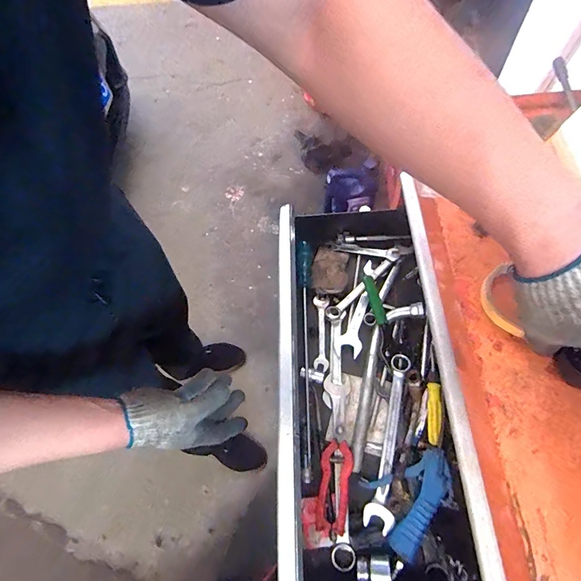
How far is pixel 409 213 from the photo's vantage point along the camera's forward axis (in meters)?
0.594

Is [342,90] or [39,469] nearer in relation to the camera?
[342,90]

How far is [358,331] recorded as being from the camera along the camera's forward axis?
64.6cm

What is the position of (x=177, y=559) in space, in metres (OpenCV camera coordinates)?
(-0.355, 0.844, 1.143)

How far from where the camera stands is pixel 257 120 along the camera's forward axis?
2.213 m

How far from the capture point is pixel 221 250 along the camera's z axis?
174.0cm

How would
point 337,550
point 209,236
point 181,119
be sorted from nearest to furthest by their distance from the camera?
point 337,550 < point 209,236 < point 181,119

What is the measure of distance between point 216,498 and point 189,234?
1.165 m

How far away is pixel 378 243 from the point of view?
2.421 ft

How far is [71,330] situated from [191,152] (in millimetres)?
1841

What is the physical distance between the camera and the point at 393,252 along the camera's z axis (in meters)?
0.718

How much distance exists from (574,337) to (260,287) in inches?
54.16

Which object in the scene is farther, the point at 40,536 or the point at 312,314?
the point at 40,536

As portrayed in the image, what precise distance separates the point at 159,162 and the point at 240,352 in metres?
1.334

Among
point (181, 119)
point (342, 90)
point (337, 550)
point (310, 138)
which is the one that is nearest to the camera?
point (342, 90)

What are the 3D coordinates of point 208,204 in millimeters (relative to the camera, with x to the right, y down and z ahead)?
(-429, -451, 1910)

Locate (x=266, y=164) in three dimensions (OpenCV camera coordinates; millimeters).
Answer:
(-137, -710, 2050)

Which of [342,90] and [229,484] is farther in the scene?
[229,484]

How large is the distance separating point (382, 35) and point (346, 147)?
5.983ft

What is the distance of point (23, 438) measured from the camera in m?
0.371

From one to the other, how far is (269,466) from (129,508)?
488 mm

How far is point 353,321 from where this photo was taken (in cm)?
66.2

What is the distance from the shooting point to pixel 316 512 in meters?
0.507
